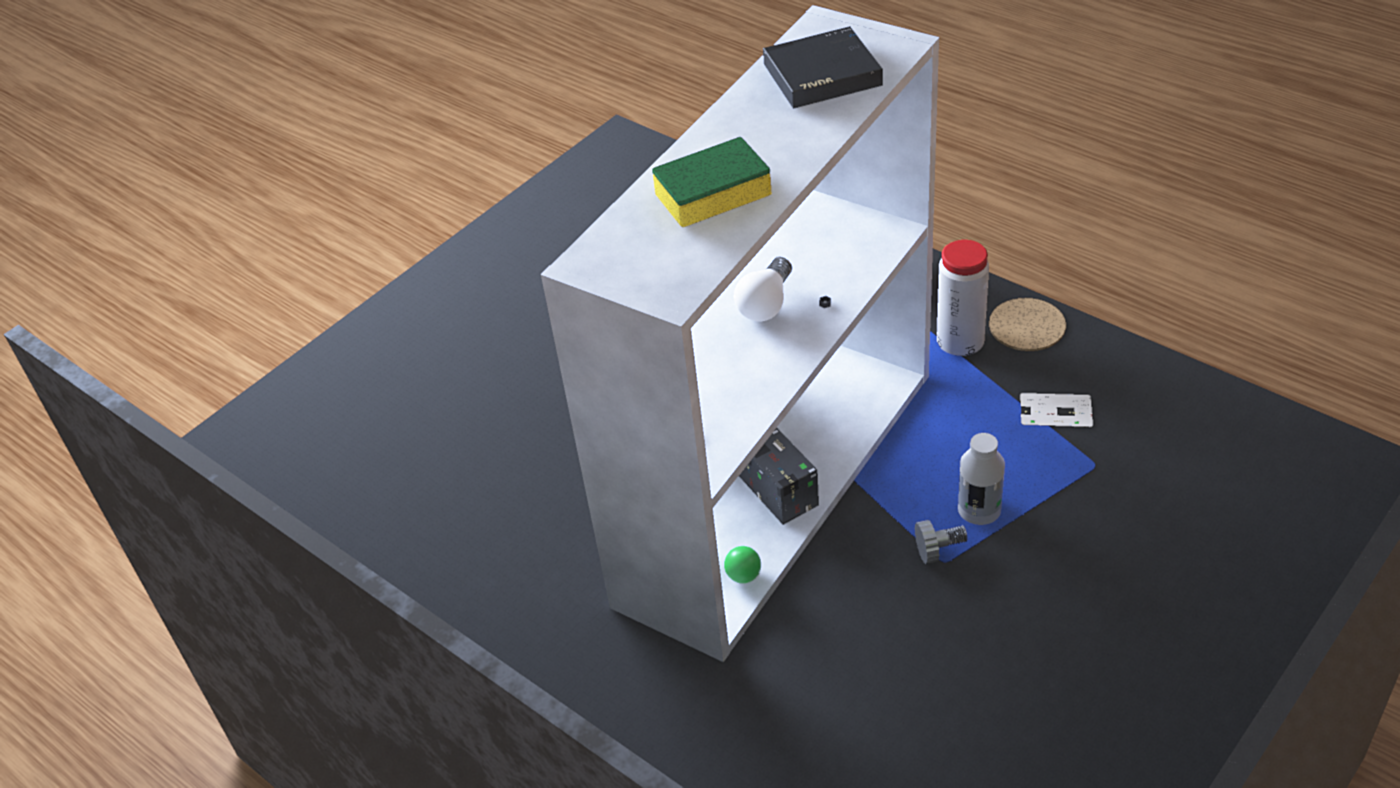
[request] In this picture, how far from the camera is the sponge located at (712, 181)? Give it in feet.
[reply] ~4.7 feet
[request] Looking at this photo, what's the depth of the ball located at (742, 564)? Give it in feet.
[reply] ~5.6 feet
[request] Which is the closer of the two, the bolt located at (936, 539) or the spot at (579, 222)?
[reply] the bolt located at (936, 539)
[request] Tell me the distance from the camera to the bottle located at (981, 481). Give it in feet.
[reply] ~5.7 feet
[request] Which object lies further away from the lens, the spot at (1063, 748) or the spot at (1151, 420)?
[reply] the spot at (1151, 420)
[request] Find the depth of the spot at (966, 319). Give it in feet.
[reply] ~6.4 feet
